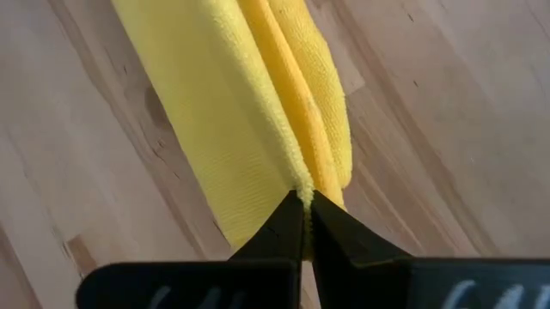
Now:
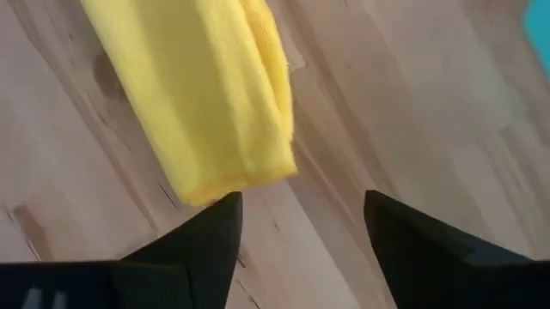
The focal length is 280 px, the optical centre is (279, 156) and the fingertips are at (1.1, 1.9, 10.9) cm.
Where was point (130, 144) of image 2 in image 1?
[180, 176]
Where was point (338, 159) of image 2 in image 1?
[405, 185]
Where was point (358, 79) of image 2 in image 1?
[428, 96]
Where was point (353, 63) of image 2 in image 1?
[421, 79]
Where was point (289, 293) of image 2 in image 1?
out of view
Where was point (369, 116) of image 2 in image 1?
[441, 136]
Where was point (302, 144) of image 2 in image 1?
[363, 169]
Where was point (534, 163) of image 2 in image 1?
out of view
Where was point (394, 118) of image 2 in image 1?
[473, 137]
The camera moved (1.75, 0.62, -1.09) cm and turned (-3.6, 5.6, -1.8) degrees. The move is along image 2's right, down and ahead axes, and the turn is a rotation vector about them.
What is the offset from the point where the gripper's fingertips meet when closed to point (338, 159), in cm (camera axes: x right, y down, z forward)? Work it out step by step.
Match in image 1: (405, 185)
Lens distortion: small
With the camera's turn undone = (405, 185) rotated by (3.6, -5.6, 1.8) degrees = (372, 170)
Shift in x = 372 − 338 = 34 px
Pixels from centre = 372 − 279 = 93 px
Depth = (focal length × move right − pixels from centre × move ahead) / shift = (280 × 1.75 − 93 × (-1.09)) / 34 = (490 − (-101.37)) / 34 = 591.37 / 34 = 17.4 cm
Right of the camera = (x − centre x) × depth / focal length = (338 − 279) × 17.4 / 280 = 3.7 cm
Down from the camera = (y − centre y) × depth / focal length = (159 − 156) × 17.4 / 280 = 0.2 cm
Offset = (right, down, depth) − fingertips = (3.7, 0.2, 17.4) − (1.1, 1.9, 10.9) = (2.6, -1.7, 6.5) cm
If I closed now, would that point be between the fingertips? no
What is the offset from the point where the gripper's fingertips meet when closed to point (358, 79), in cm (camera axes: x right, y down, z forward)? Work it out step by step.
Match in image 1: (428, 96)
Lens distortion: small
With the camera's turn undone = (428, 96) rotated by (3.6, -5.6, 1.8) degrees = (398, 85)
Shift in x = 398 − 358 = 40 px
Pixels from centre = 398 − 279 = 119 px
Depth = (focal length × move right − pixels from centre × move ahead) / shift = (280 × 1.75 − 119 × (-1.09)) / 40 = (490 − (-129.71)) / 40 = 619.71 / 40 = 15.5 cm
Right of the camera = (x − centre x) × depth / focal length = (358 − 279) × 15.5 / 280 = 4.4 cm
Down from the camera = (y − centre y) × depth / focal length = (79 − 156) × 15.5 / 280 = -4.3 cm
Offset = (right, down, depth) − fingertips = (4.4, -4.3, 15.5) − (1.1, 1.9, 10.9) = (3.3, -6.2, 4.6) cm
If I closed now, would that point be between the fingertips? no
